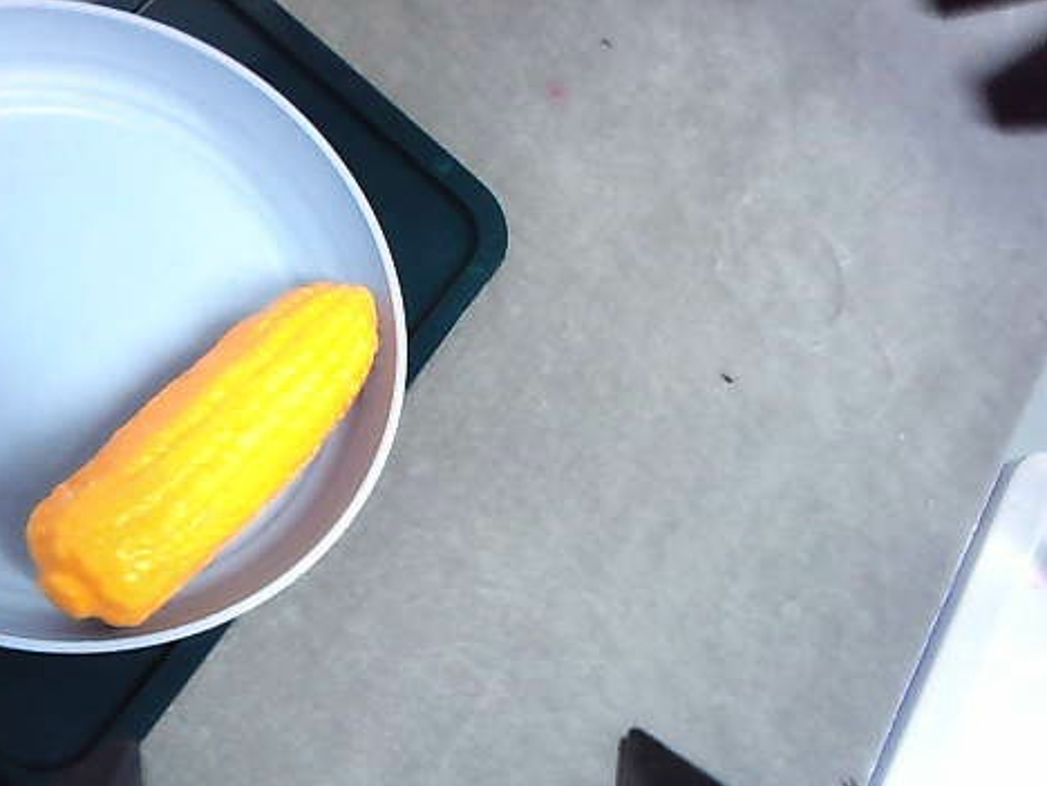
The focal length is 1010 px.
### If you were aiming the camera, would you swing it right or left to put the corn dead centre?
left

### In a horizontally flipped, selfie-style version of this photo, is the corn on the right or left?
right

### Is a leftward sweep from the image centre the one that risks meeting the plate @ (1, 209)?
yes

